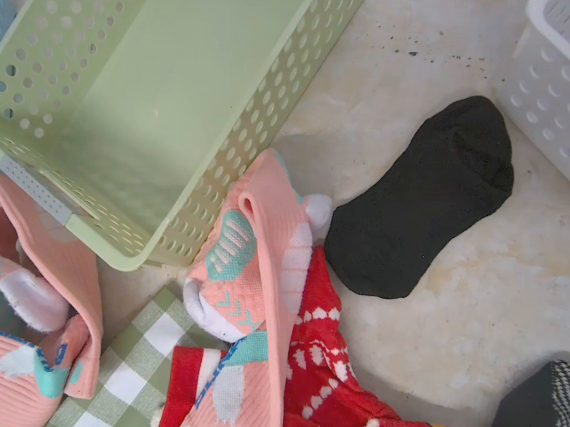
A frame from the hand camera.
In this image, is the plain black sock at (421,199) narrower than 30 mm? Return a boolean.
Answer: false
What's the z-distance of the pink sock at (251,346) from the camera, in mm?
Answer: About 260 mm from the camera.
Seen from the camera, which is farther off, the green basket or the plain black sock at (421,199)?
Answer: It's the green basket.
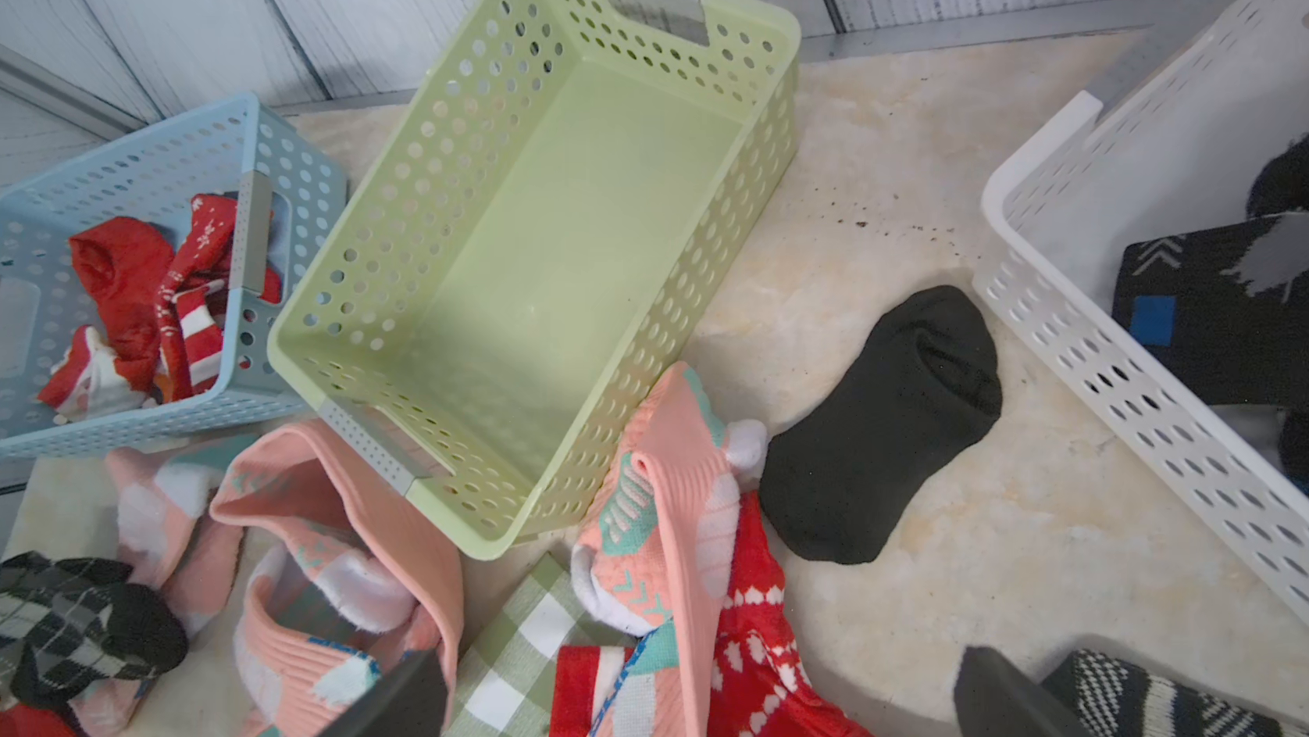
What's the z-distance of the plain black sock from the camera, in mm?
Answer: About 277 mm from the camera.
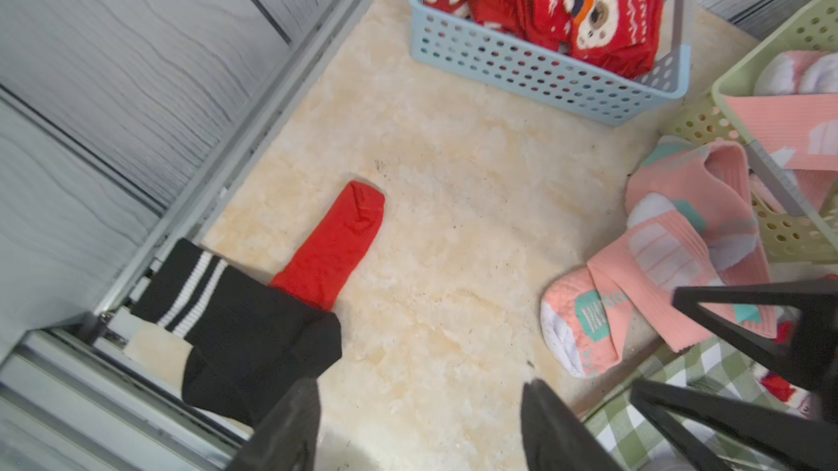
What's the z-distance of the red sock from the camera, in mm?
Answer: About 326 mm from the camera.
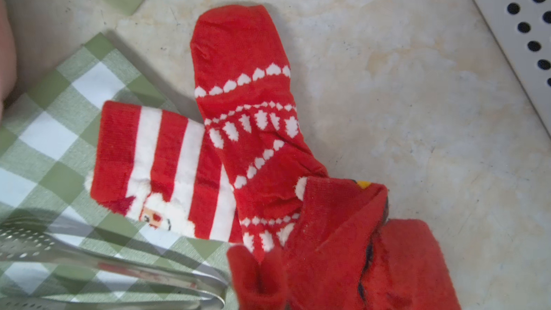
What's the z-distance of the striped Santa sock at (159,171) from the camera, in mm?
Answer: About 161 mm from the camera.
